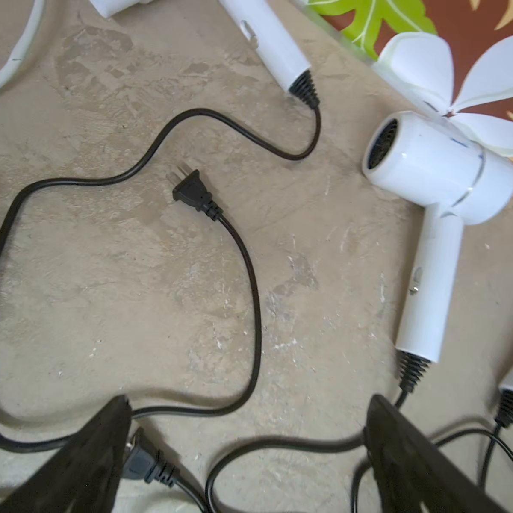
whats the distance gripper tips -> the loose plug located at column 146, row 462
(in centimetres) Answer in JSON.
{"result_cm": 13.5}
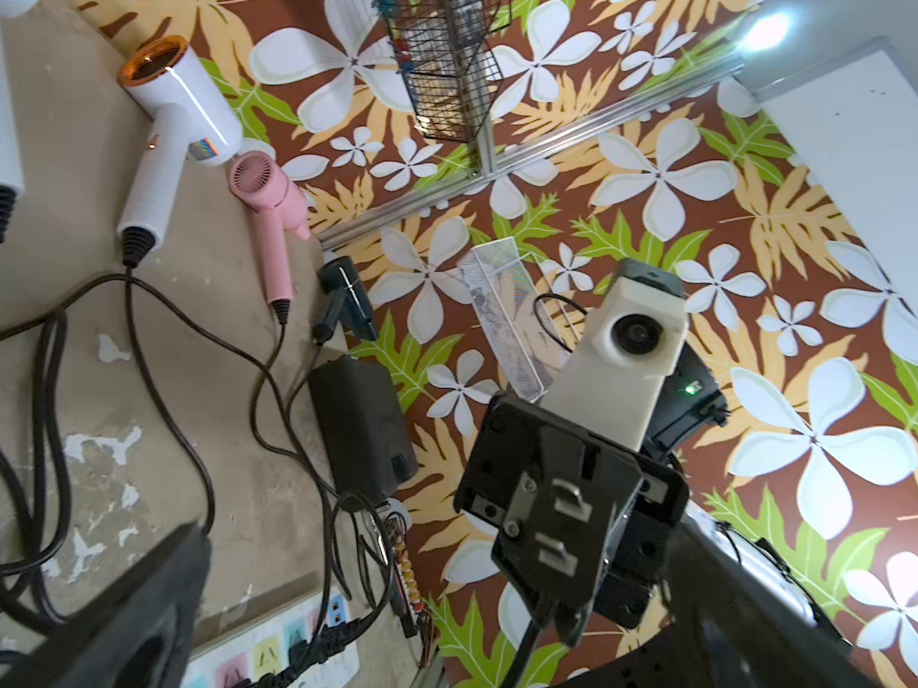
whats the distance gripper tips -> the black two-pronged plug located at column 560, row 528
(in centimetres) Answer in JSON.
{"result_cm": 3.9}
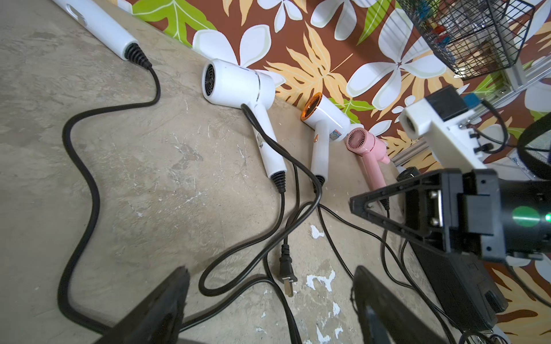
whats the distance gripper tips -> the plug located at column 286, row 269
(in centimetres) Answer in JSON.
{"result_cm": 13.9}
